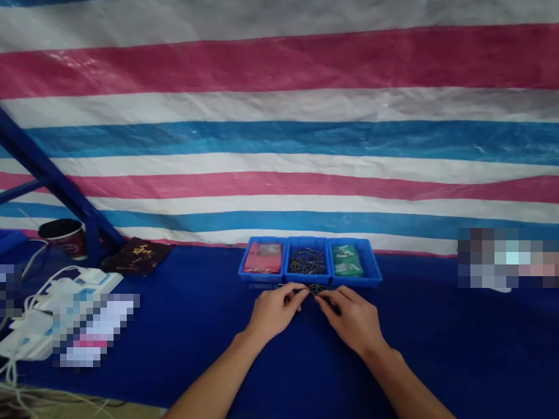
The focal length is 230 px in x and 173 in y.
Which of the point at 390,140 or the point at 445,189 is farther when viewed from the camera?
the point at 445,189

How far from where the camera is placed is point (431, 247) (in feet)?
1.807

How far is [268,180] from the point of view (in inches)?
19.99

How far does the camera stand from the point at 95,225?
580 mm

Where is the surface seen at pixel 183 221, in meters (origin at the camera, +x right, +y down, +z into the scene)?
(-0.246, 0.042, 0.576)

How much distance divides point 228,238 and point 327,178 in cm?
32.1

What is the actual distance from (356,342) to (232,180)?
45.0 cm

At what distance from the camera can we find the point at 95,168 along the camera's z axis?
475 mm

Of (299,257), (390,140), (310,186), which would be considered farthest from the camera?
(299,257)

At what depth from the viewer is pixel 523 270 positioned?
0.438 meters

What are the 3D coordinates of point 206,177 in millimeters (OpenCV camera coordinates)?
(-160, -91, 499)

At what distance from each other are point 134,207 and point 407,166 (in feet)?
1.966

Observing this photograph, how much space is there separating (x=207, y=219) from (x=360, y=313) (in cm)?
42.2

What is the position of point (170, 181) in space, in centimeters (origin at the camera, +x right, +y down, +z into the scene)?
(-23.9, -8.2, 49.8)

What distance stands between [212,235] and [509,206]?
659 millimetres

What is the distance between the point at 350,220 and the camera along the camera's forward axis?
0.553 m

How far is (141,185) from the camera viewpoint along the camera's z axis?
0.499m

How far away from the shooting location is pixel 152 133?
1.426 ft

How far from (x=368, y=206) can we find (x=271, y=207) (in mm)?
220

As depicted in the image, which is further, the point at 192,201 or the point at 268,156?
the point at 192,201

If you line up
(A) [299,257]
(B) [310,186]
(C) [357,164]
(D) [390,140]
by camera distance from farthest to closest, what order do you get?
(A) [299,257] > (B) [310,186] > (C) [357,164] > (D) [390,140]

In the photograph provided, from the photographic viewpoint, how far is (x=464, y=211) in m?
0.503
